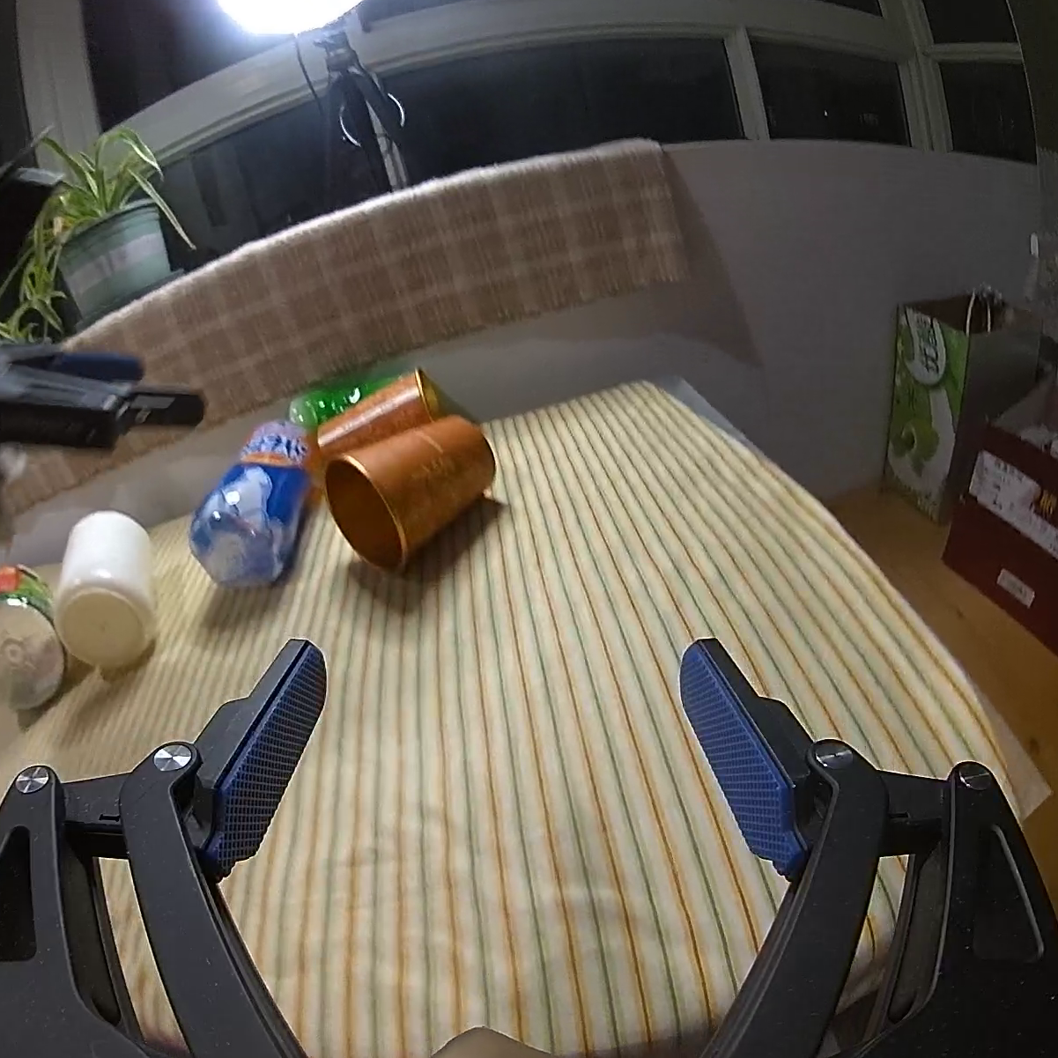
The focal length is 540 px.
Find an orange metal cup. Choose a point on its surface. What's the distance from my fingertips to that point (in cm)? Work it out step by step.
Where the fingertips would meet: at (508, 650), depth ≈ 12.9 cm
Orange metal cup: at (393, 492), depth ≈ 27.0 cm
Ahead = object depth - fingertip depth = 27.0 - 12.9 = 14.1 cm
Right of the fingertips ≈ -5.7 cm
Down from the fingertips ≈ -4.0 cm
Distance = √(ahead² + right² + down²) = √(14.1² + (-5.7)² + (-4.0)²) = 15.7 cm
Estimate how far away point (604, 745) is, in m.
0.185
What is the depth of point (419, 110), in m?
0.934
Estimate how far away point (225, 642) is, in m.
0.280
